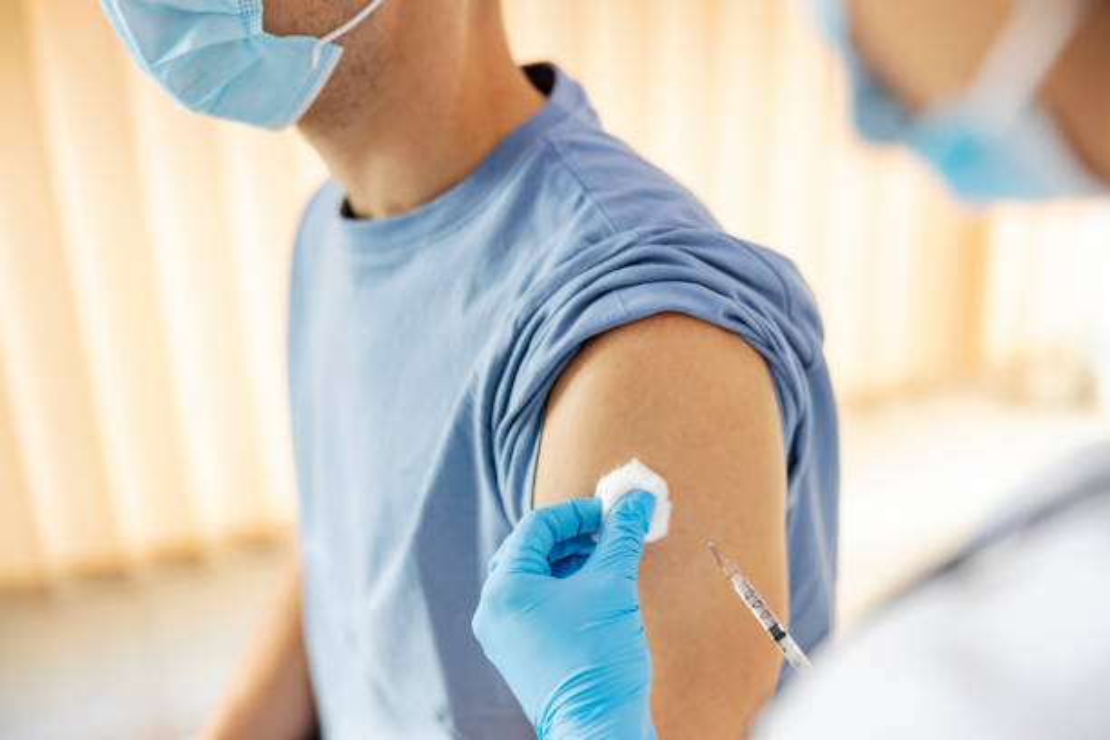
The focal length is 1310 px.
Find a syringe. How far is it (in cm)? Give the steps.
Pixel: (760, 610)
Edges: (708, 541), (806, 668)
Apparent size = sqrt((806 - 708)^2 + (668 - 541)^2) = 160 px
Physical size: about 7.5 cm
Depth = focal length * physical size / apparent size = 1310 * 7.5 / 160 = 61.4 cm
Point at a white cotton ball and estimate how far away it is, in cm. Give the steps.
Pixel: (635, 483)
Edges: (608, 474), (670, 519)
Apparent size = sqrt((670 - 608)^2 + (519 - 474)^2) = 77 px
Physical size: about 3.5 cm
Depth = focal length * physical size / apparent size = 1310 * 3.5 / 77 = 59.5 cm
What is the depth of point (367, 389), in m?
0.78
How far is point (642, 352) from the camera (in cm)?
60.8
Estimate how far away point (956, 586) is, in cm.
41.1
